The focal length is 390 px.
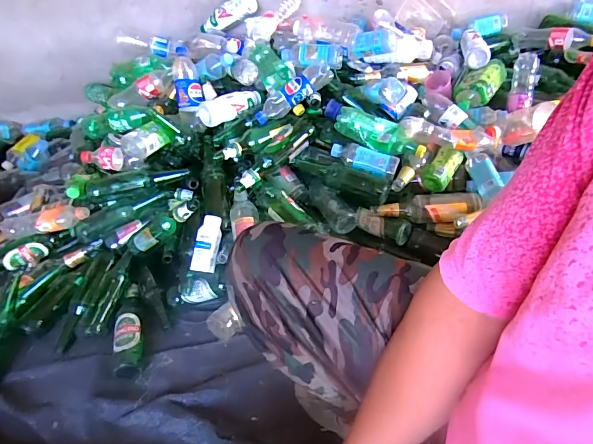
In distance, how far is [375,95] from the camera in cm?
100.0

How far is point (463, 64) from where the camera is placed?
110.6 centimetres

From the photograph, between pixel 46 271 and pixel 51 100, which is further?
pixel 51 100

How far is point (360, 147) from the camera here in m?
0.964

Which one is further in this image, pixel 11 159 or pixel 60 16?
pixel 11 159

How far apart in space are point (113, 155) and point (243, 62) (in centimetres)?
42.3

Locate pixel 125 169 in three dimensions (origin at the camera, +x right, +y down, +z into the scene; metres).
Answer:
(-0.453, -0.141, 1.073)

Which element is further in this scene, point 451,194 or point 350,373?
point 451,194

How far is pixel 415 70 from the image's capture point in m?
1.088

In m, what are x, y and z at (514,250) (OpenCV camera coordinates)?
(0.157, 0.020, 0.269)

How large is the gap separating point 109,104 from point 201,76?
0.276 m

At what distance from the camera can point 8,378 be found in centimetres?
93.6

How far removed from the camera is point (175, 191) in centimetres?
107.6

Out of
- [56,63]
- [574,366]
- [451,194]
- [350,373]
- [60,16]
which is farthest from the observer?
[56,63]

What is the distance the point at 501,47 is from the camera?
3.929ft

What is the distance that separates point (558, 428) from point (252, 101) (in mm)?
1007

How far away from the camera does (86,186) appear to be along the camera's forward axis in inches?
41.00

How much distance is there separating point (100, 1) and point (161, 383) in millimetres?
1087

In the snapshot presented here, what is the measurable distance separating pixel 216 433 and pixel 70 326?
48.6 centimetres

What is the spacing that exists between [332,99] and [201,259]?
53.1 centimetres

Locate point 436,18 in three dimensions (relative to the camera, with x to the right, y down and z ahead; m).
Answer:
(0.436, -0.632, 1.185)

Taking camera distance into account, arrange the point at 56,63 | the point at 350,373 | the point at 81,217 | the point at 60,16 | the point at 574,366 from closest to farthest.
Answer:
1. the point at 574,366
2. the point at 350,373
3. the point at 81,217
4. the point at 60,16
5. the point at 56,63

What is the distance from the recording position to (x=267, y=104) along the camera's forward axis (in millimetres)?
1034
